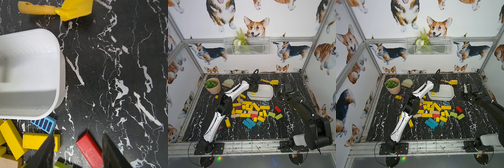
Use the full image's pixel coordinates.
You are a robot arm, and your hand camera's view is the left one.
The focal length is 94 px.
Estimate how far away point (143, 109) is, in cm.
18.9
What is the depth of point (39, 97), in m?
0.24
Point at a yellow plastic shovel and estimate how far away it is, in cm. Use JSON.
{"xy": [55, 10], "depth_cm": 24.4}
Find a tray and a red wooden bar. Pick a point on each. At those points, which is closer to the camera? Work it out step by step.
Tray: at (29, 65), depth ≈ 25.4 cm
Red wooden bar: at (90, 146), depth ≈ 19.0 cm
Comparison: 19.0 < 25.4
Closer to the camera: red wooden bar
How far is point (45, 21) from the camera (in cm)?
26.3
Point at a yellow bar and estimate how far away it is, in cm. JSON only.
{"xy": [35, 140], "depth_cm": 22.0}
